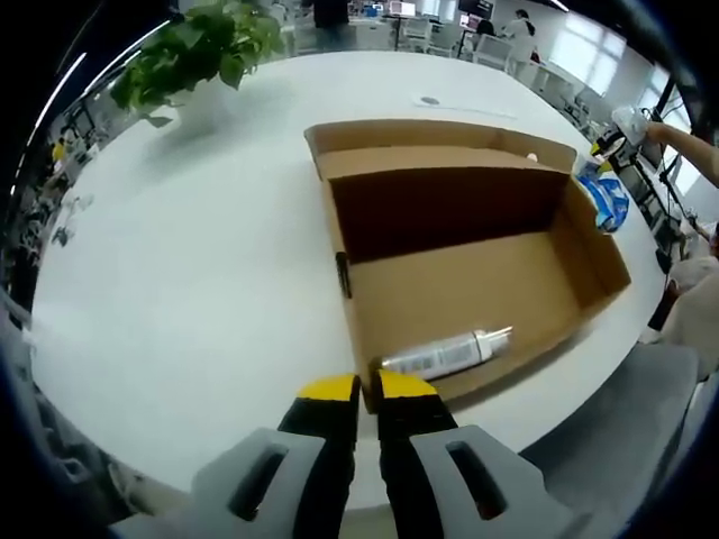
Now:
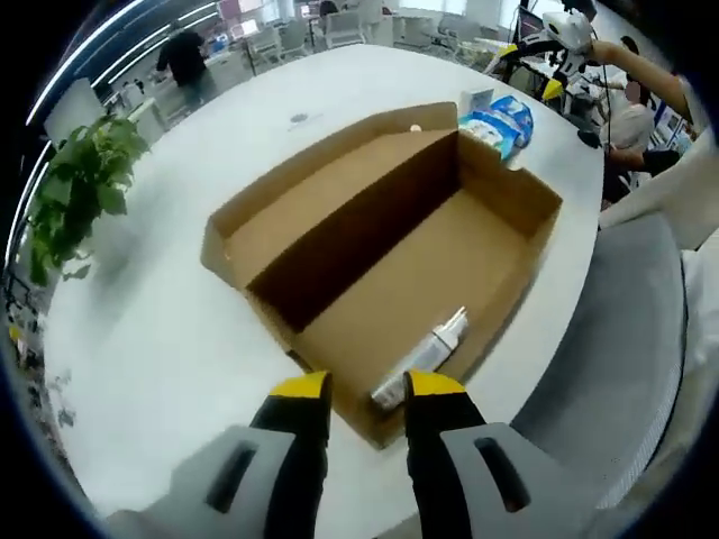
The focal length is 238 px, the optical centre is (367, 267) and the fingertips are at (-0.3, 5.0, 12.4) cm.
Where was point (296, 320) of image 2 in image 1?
[354, 250]
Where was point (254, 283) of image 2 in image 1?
[338, 183]
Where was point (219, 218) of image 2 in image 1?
[322, 129]
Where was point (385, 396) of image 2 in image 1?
[396, 369]
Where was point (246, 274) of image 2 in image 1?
[333, 172]
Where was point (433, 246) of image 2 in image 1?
[499, 263]
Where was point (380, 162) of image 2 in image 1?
[495, 160]
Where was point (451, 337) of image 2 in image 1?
[487, 347]
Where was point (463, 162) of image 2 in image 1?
[561, 206]
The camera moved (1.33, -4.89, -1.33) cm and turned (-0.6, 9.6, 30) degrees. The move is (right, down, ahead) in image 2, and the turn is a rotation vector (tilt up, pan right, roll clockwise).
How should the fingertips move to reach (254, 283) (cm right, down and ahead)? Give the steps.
In image 1: (338, 183)
Lens distortion: small
With the camera's turn undone = (338, 183) rotated by (0.6, -9.6, -30) degrees = (256, 214)
Parallax in y = 214 - 283 = -69 px
Pixels from centre = 214 - 267 = -53 px
Depth = (focal length * move down - pixels from centre * move ahead) / parallax = (238 * (-4.89) - (-53) * (-1.33)) / (-69) = (-1163.82 - 70.49) / (-69) = -1234.31 / (-69) = 17.9 cm
Right of the camera: about -9.3 cm
Down from the camera: about 1.3 cm
From the fingertips = (right, down, depth) - fingertips = (-9.3, 1.3, 17.9) - (-0.3, 5.0, 12.4) = (-9.0, -3.7, 5.5) cm
If I closed now, would that point be between the fingertips? no
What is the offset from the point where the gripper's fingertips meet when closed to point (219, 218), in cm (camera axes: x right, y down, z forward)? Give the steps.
In image 1: (322, 129)
Lens distortion: too large to triangulate
Estimated depth: about 25.6 cm
Right of the camera: about -18.9 cm
Down from the camera: about -6.2 cm
From the fingertips = (right, down, depth) - fingertips = (-18.9, -6.2, 25.6) - (-0.3, 5.0, 12.4) = (-18.6, -11.2, 13.2) cm
If I closed now, would that point be between the fingertips? no
